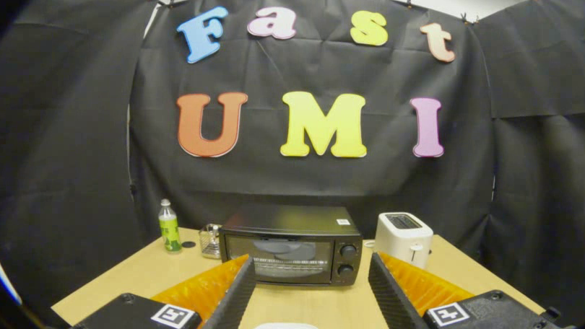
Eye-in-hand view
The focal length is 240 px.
> From this vantage point, how far off is the black toaster oven located at (292, 252)? Answer in a sentence.
In camera coordinates, the black toaster oven located at (292, 252) has a depth of 0.508 m.
> Say the depth of point (471, 198). Answer in a sentence.
Point (471, 198) sits 0.891 m from the camera.
> How far does the small green-labelled bottle located at (170, 226) lie from the point of view of this shot? Answer in a sentence.
The distance from the camera to the small green-labelled bottle located at (170, 226) is 0.649 m.
> Tell me how far it is between the white pop-up toaster located at (404, 237) and the wooden table located at (133, 273). Answer in a sentence.
distance from the white pop-up toaster located at (404, 237) to the wooden table located at (133, 273) is roughly 0.781 m
> Estimate the camera's range to the white pop-up toaster located at (404, 237). Answer in a sentence.
The white pop-up toaster located at (404, 237) sits 0.529 m from the camera.
> How far is point (262, 122) to point (454, 167)? Answer in a sentence.
From point (262, 122) to point (454, 167) it is 0.901 m.
> Is the wooden table located at (133, 273) nearer the camera than point (430, 260), or is it the reverse? Answer in a sentence.
Of the wooden table located at (133, 273) and point (430, 260), the one in front from the camera's view is the wooden table located at (133, 273).
